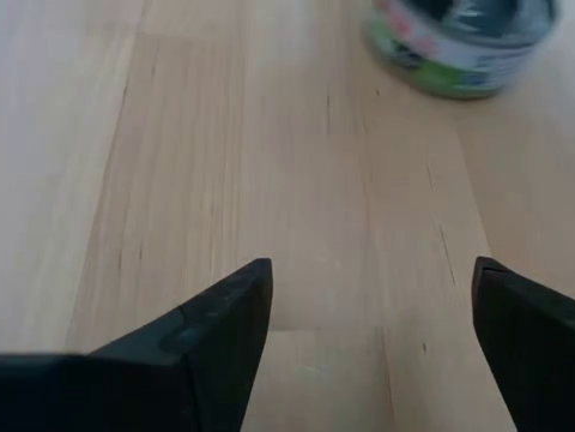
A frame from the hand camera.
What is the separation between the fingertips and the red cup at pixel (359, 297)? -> Red cup not visible
How far ahead of the fingertips, in the direction they point, is the green-labelled can at pixel (462, 35)? -> 84 mm
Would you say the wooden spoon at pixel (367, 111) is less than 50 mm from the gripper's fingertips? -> Not found
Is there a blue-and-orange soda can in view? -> No
